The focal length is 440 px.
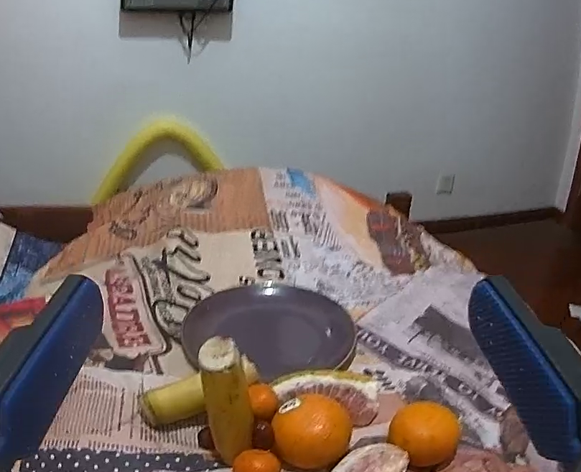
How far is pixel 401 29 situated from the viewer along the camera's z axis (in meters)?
1.60

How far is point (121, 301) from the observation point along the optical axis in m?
0.51

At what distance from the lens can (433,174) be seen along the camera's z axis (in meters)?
1.96

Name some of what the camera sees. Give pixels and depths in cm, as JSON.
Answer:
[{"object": "tablecloth", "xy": [429, 322], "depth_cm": 53.9}, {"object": "bare plate", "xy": [268, 325], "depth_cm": 52.2}]

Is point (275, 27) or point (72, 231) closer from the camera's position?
point (72, 231)

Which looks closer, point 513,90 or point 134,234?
point 134,234

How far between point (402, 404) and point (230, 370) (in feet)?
0.62

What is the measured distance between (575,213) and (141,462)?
2496 millimetres

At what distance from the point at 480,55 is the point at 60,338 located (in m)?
2.06

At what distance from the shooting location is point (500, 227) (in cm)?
219.3

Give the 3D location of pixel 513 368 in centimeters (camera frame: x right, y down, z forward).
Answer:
(5.3, 3.4, 9.4)

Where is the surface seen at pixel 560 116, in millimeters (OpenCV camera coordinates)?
(1478, -584, 2019)

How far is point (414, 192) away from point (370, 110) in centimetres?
45.9

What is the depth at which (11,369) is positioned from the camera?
0.07 meters

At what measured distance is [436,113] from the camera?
1816 mm

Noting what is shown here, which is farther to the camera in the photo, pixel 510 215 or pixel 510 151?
pixel 510 215

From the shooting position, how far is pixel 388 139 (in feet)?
5.96

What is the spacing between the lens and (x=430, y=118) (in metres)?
1.82
